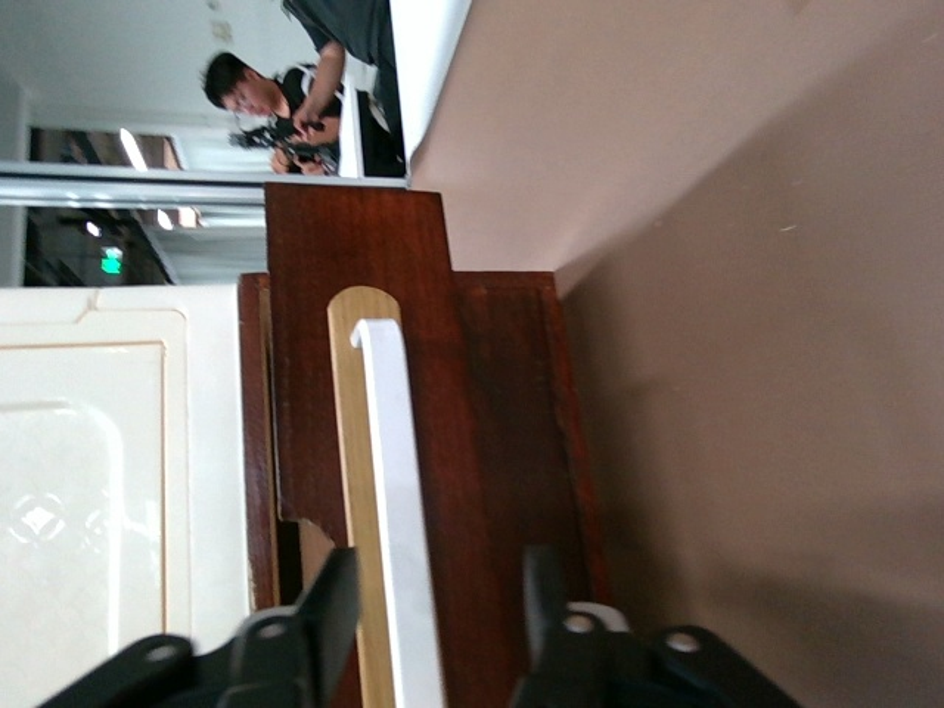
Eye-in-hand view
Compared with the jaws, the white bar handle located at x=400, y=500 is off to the left.
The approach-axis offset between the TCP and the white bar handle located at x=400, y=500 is 0.6 cm.
